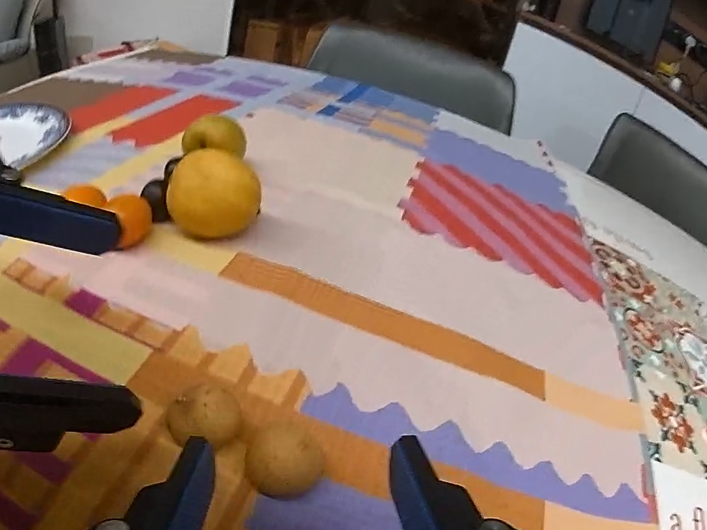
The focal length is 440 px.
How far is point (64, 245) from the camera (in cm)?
13.9
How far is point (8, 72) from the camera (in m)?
1.444
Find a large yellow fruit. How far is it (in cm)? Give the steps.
Position in the image: (213, 191)
Edges: (167, 193), (261, 193)
Apparent span = 261 - 167 = 94 px
Actual span ~ 5.2 cm
Depth = focal length * actual span / apparent span = 440 * 5.2 / 94 = 24.3 cm
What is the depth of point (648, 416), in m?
0.216
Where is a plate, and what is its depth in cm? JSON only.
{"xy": [26, 130], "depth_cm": 33.5}
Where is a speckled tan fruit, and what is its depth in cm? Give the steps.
Position in the image: (285, 460)
Edges: (254, 436), (312, 487)
Apparent span = sqrt((312 - 254)**2 + (487 - 436)**2) = 77 px
Actual span ~ 2.6 cm
Depth = focal length * actual span / apparent span = 440 * 2.6 / 77 = 14.9 cm
